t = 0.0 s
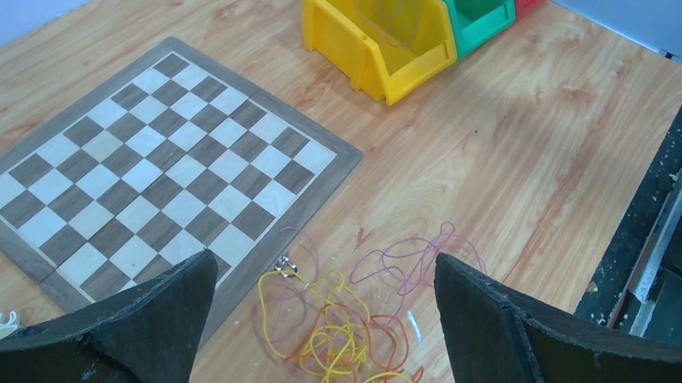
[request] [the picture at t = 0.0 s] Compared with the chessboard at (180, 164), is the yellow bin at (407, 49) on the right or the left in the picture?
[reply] Right
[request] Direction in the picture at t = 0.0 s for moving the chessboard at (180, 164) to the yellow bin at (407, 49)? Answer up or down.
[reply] Up
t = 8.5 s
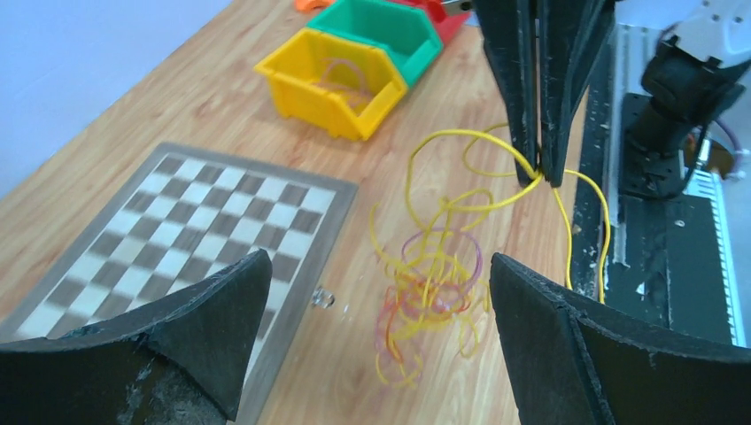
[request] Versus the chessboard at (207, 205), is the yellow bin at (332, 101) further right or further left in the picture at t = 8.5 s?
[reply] Right
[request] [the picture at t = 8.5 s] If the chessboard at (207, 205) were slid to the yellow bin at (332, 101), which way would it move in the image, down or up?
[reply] Up
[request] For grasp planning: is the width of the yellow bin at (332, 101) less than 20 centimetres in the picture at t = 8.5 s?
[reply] Yep
